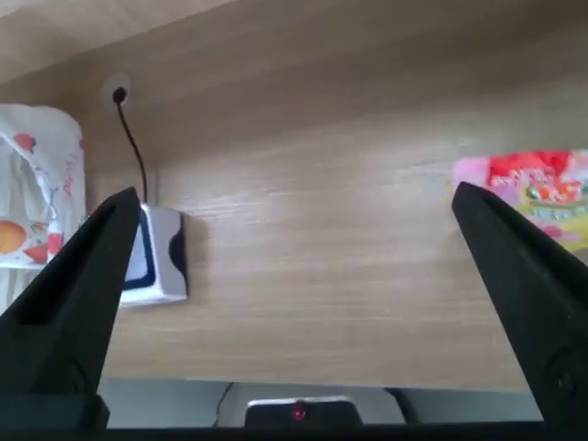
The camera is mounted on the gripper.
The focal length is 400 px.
The surface at (531, 101) lies at roughly 16 in from the camera.
The depth at the surface at (69, 34) is 21 in.
Between the surface at (448, 370) and the surface at (156, 18), the one that comes first in depth is the surface at (448, 370).
Measured from the camera, the surface at (319, 357) is 17 in away.
